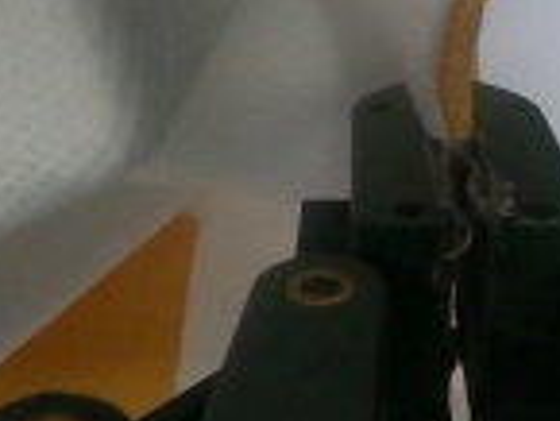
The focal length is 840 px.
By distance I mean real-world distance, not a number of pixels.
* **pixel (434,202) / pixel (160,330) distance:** 0.129 m.
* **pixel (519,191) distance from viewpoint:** 0.083 m.
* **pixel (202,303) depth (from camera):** 0.208 m.
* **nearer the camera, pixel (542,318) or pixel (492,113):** Pixel (542,318).
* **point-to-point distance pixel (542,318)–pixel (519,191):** 0.013 m.
